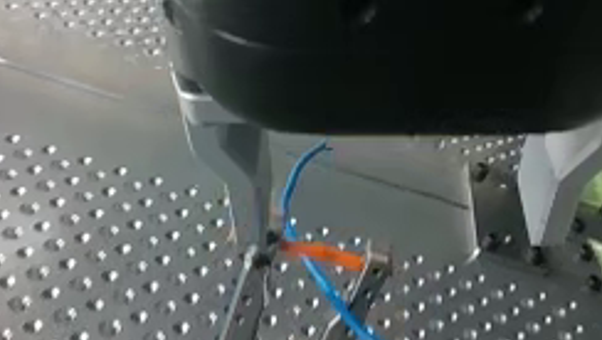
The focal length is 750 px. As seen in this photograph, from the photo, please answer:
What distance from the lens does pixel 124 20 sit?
0.565 metres

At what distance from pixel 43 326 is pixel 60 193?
90 millimetres

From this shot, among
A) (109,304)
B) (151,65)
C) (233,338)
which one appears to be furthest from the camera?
(151,65)

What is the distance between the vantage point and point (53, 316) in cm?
33.7

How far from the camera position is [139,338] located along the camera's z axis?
339 mm

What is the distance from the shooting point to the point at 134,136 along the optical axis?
458 millimetres

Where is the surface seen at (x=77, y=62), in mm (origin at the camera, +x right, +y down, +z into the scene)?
(-146, -70, 503)

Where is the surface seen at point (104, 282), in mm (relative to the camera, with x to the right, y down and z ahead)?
(-93, 53, 360)

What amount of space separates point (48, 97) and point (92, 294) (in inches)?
6.33

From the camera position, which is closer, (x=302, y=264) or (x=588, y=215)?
(x=302, y=264)

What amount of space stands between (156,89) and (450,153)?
8.43 inches

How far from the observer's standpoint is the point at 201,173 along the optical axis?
0.448 m

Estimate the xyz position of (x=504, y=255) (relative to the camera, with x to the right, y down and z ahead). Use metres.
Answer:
(0.127, 0.053, 0.460)

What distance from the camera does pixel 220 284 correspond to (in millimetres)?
380

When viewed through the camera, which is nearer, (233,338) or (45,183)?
(233,338)

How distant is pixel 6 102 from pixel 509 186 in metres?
0.333

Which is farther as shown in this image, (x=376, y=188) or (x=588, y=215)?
(x=588, y=215)

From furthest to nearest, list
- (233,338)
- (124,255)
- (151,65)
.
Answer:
(151,65), (124,255), (233,338)

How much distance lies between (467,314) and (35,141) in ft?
0.853

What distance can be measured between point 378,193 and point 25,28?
261 millimetres

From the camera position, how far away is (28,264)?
356 mm

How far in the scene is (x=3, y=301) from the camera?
1.104 ft

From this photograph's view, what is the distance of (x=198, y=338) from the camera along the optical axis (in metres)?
0.348
